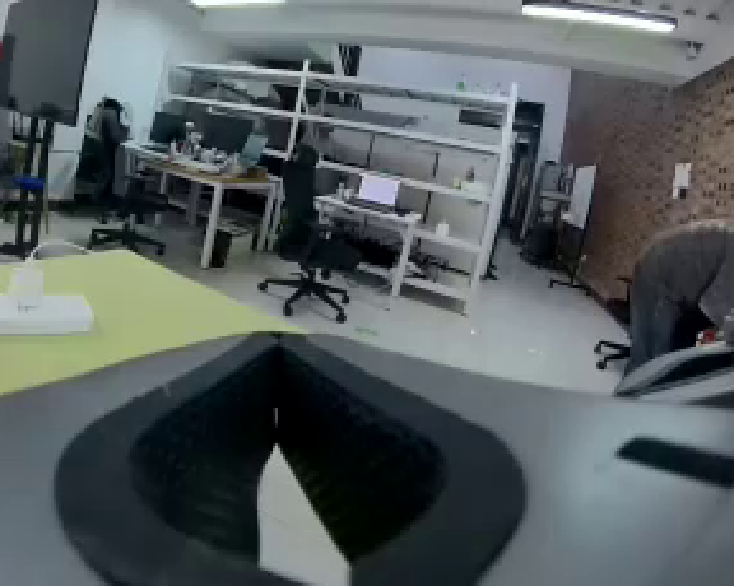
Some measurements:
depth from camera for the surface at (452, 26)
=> 3.24m
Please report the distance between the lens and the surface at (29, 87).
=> 1.30m
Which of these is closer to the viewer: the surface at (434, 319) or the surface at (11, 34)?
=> The surface at (11, 34)
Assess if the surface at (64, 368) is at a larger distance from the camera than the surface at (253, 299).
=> No
